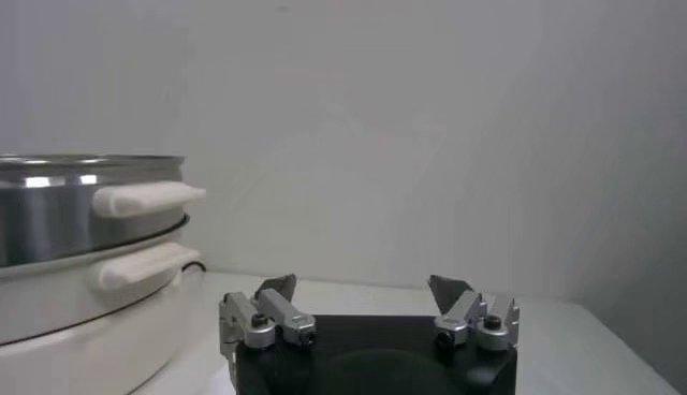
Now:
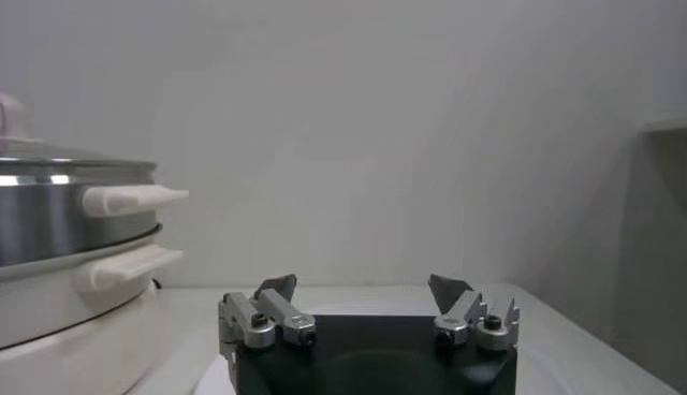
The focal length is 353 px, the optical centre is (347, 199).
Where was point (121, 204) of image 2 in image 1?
[127, 206]
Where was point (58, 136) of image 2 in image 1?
[120, 121]
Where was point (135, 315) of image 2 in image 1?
[153, 310]
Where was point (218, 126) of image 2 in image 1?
[261, 114]
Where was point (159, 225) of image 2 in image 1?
[186, 218]
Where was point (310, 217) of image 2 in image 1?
[349, 212]
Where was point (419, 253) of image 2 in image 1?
[465, 260]
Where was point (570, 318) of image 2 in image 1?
[649, 352]
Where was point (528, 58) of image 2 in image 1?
[622, 36]
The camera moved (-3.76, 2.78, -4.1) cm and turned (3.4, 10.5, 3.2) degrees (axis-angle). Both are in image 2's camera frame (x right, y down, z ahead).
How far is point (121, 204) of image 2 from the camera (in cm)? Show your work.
Match in image 1: (127, 206)
Lens distortion: small
Corrected for the turn = (127, 206) rotated by (-3.4, -10.5, -3.2) degrees = (25, 246)
Parallax in x = 25 − 121 = -96 px
Pixels from centre = 25 − 347 = -322 px
Depth = (focal length × move right − pixels from centre × move ahead) ÷ parallax = (353 × (-3.76) − (-322) × (-4.1)) ÷ (-96) = (-1327.28 − 1320.2) ÷ (-96) = -2647.48 ÷ (-96) = 27.6 cm
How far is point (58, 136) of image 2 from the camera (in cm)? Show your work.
Match in image 1: (120, 121)
Lens distortion: small
Corrected for the turn = (120, 121) rotated by (-3.4, -10.5, -3.2) degrees = (14, 149)
Parallax in x = 14 − 58 = -44 px
Pixels from centre = 14 − 347 = -333 px
Depth = (focal length × move right − pixels from centre × move ahead) ÷ parallax = (353 × (-3.76) − (-333) × (-4.1)) ÷ (-44) = (-1327.28 − 1365.3) ÷ (-44) = -2692.58 ÷ (-44) = 61.2 cm
